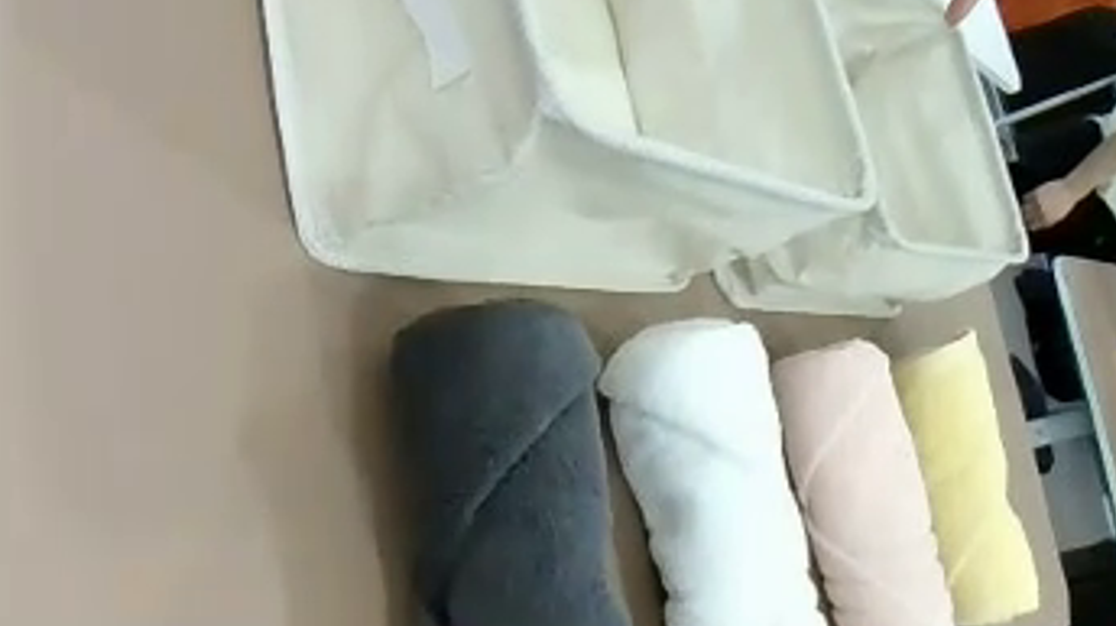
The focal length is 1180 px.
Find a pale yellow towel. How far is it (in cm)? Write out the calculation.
Position in the image: (948, 397)
Edges: (935, 353), (1004, 620)
Apparent size = sqrt((1004 - 935)^2 + (620 - 353)^2) = 276 px
Physical size ≈ 20.8 cm
Depth = focal length * physical size / apparent size = 1180 * 20.8 / 276 = 88.9 cm
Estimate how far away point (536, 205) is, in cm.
46.8
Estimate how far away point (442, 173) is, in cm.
42.8
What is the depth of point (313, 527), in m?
0.419
